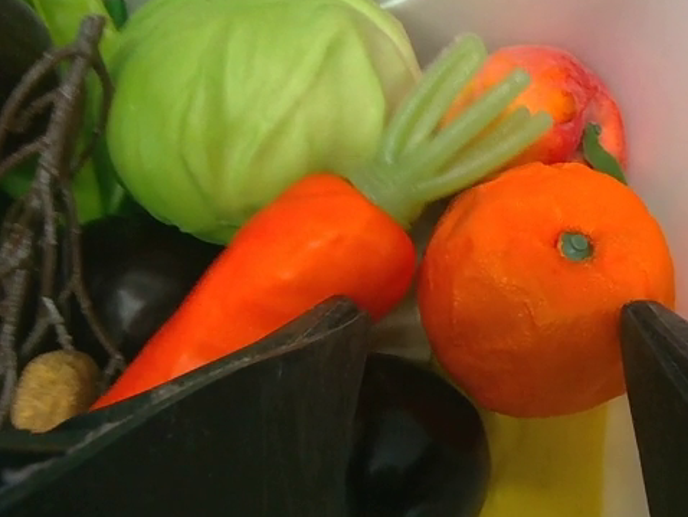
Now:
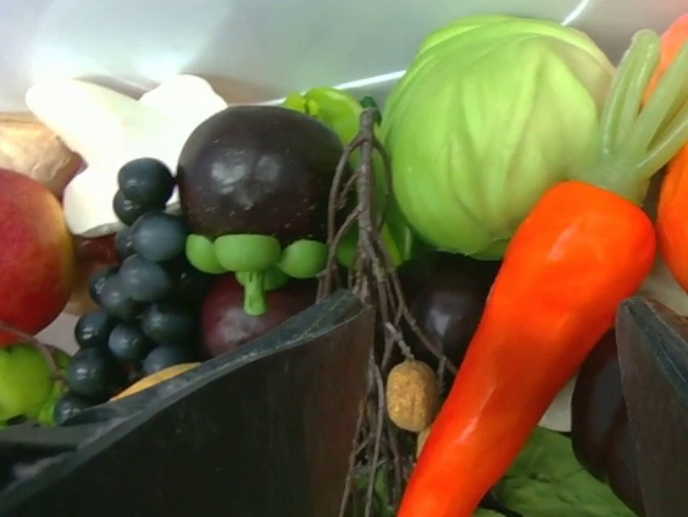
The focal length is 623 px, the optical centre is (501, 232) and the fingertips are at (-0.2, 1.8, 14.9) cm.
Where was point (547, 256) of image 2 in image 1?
[282, 261]
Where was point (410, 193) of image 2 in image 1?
[125, 138]
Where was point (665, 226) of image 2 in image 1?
[431, 268]
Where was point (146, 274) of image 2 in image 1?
out of view
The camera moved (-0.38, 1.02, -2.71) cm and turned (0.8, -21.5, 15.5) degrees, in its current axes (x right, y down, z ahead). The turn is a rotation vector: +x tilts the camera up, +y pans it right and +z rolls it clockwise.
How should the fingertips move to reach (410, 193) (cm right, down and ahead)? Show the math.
Match in image 1: (125, 138)
Lens distortion: small
Without the rotation = (125, 138) rotated by (-0.8, 21.5, -15.5) degrees = (385, 220)
Disparity in y = 220 − 193 = 27 px
Pixels from centre = 220 − 232 = -12 px
Depth = (focal length × move down − pixels from centre × move ahead) ÷ disparity = (623 × 1.02 − (-12) × (-2.71)) ÷ 27 = (635.46 − 32.52) ÷ 27 = 602.94 ÷ 27 = 22.3 cm
Right of the camera = (x − centre x) × depth ÷ focal length = (410 − 501) × 22.3 ÷ 623 = -3.3 cm
Down from the camera = (y − centre y) × depth ÷ focal length = (193 − 232) × 22.3 ÷ 623 = -1.4 cm
From the fingertips = (right, down, depth) − fingertips = (-3.3, -1.4, 22.3) − (-0.2, 1.8, 14.9) = (-3.1, -3.2, 7.4) cm
Would the fingertips close on that exact spot? no
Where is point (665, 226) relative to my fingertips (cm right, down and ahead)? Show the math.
Match in image 1: (431, 268)
Lens distortion: small
Without the rotation = (431, 268) rotated by (-0.8, 21.5, -15.5) degrees = (680, 264)
Disparity in y = 264 − 226 = 38 px
Pixels from centre = 264 − 232 = 32 px
Depth = (focal length × move down − pixels from centre × move ahead) ÷ disparity = (623 × 1.02 − 32 × (-2.71)) ÷ 38 = (635.46 − (-86.72)) ÷ 38 = 722.18 ÷ 38 = 19.0 cm
Right of the camera = (x − centre x) × depth ÷ focal length = (665 − 501) × 19.0 ÷ 623 = 5.0 cm
Down from the camera = (y − centre y) × depth ÷ focal length = (226 − 232) × 19.0 ÷ 623 = -0.2 cm
From the fingertips = (right, down, depth) − fingertips = (5.0, -0.2, 19.0) − (-0.2, 1.8, 14.9) = (5.2, -2.0, 4.1) cm
Would the fingertips close on that exact spot? no
